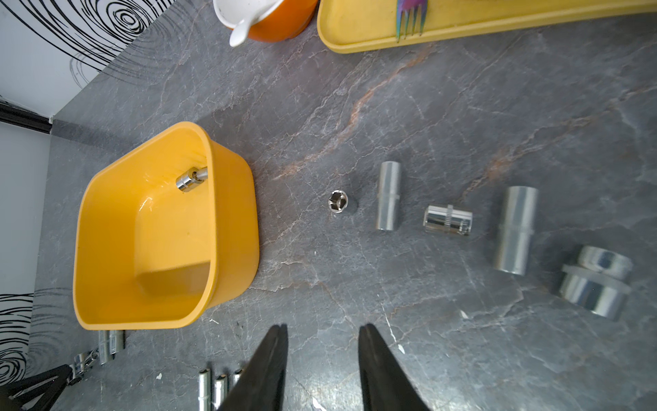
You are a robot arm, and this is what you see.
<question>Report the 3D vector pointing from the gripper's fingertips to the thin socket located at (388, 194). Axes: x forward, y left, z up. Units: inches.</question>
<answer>[2.9, -1.9, 2.3]</answer>
